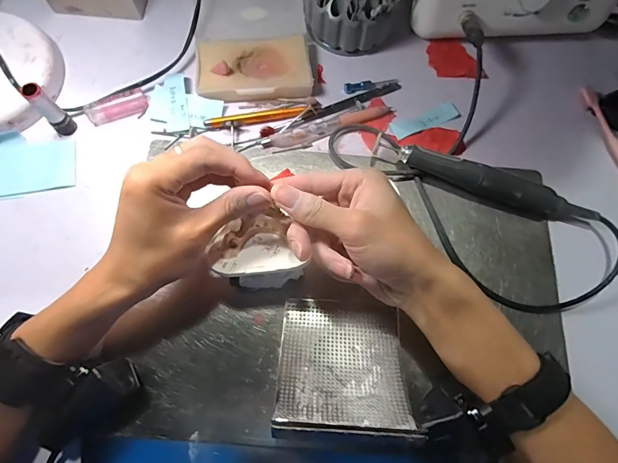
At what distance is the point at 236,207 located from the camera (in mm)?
258

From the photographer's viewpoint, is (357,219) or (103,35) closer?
(357,219)

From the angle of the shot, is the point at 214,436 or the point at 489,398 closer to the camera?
the point at 489,398

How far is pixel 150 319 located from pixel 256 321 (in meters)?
0.098

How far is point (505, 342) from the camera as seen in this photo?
24.7cm

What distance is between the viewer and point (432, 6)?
15.17 inches

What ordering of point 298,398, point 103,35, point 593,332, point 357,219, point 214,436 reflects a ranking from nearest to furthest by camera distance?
point 357,219 < point 298,398 < point 214,436 < point 593,332 < point 103,35

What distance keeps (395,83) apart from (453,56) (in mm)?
82

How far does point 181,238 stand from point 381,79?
0.946 feet

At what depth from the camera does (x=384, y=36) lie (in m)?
0.407

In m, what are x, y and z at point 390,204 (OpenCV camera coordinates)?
(0.054, -0.018, 0.250)

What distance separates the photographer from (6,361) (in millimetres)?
243

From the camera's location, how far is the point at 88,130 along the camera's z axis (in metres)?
0.383

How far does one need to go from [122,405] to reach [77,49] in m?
0.380

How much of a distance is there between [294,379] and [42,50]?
0.405 metres

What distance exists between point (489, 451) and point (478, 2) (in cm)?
40.2

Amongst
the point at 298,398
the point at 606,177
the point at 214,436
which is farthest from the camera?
the point at 606,177

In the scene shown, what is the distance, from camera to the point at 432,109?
0.400m

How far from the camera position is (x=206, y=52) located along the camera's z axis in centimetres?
38.7

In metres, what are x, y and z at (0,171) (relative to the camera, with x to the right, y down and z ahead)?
(-0.300, -0.058, 0.365)

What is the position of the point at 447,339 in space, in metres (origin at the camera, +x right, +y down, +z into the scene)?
(0.097, 0.076, 0.263)

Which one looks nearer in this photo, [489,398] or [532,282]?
[489,398]

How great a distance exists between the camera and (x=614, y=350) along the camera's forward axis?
1.072 ft
